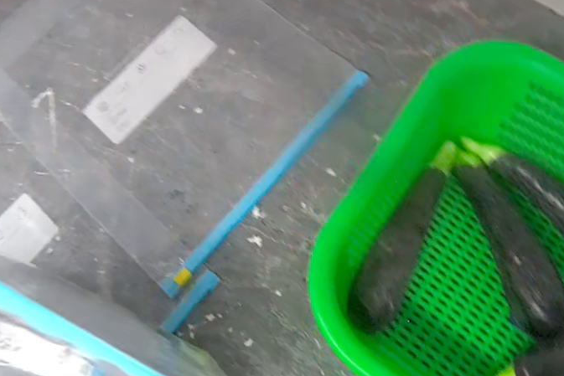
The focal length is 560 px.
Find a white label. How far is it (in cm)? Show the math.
Position in the image: (142, 87)
Edge pixels: (99, 128), (198, 29)
Size in the image = √((198 − 99)² + (128 − 29)²) = 140 px
Actual size ≈ 13.7 cm
Depth = focal length × actual size / size in the image = 560 × 13.7 / 140 = 54.8 cm
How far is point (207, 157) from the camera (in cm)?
52.2
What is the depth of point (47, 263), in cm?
49.8
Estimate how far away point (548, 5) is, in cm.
55.2
